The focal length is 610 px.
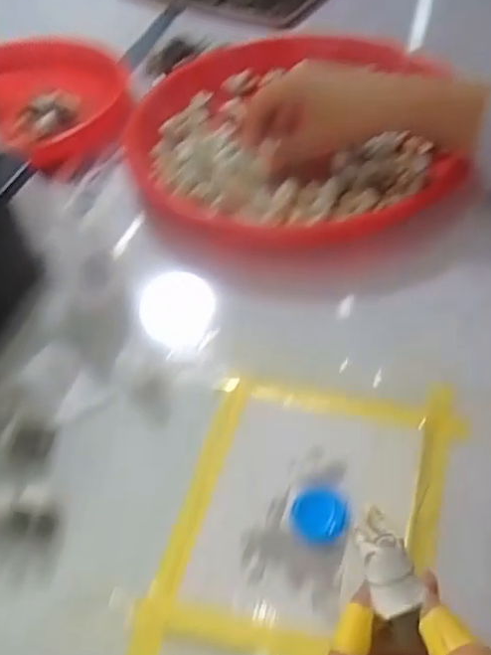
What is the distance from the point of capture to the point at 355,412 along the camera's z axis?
1.210ft

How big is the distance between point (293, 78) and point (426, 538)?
33.2 centimetres

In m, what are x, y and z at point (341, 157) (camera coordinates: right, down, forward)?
(0.079, -0.139, 0.495)

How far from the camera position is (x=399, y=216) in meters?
0.435

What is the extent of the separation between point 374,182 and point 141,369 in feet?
0.799

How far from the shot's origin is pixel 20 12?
126.4cm

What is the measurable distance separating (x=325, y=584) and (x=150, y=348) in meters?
0.193

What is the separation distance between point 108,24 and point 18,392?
106.2cm

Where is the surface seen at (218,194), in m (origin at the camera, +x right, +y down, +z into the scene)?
(-0.021, -0.105, 0.484)

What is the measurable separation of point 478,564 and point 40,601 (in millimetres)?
226

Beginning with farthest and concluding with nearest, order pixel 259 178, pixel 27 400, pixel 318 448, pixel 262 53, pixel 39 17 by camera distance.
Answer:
1. pixel 39 17
2. pixel 262 53
3. pixel 259 178
4. pixel 27 400
5. pixel 318 448

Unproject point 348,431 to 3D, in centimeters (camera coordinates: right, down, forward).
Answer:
(6.0, 6.1, 35.7)

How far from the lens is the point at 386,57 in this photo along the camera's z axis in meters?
0.587

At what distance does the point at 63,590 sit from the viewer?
325mm

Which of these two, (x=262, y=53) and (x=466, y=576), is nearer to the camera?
(x=466, y=576)

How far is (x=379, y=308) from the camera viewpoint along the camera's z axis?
438mm

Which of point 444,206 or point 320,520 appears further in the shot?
point 444,206

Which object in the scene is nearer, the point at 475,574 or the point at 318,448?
the point at 475,574

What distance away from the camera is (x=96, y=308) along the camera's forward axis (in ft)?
1.417

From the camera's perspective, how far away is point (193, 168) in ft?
1.635

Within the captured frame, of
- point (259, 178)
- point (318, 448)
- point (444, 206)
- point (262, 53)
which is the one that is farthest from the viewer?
point (262, 53)

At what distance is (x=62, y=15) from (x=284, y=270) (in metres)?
1.054

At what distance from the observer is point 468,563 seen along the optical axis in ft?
1.048
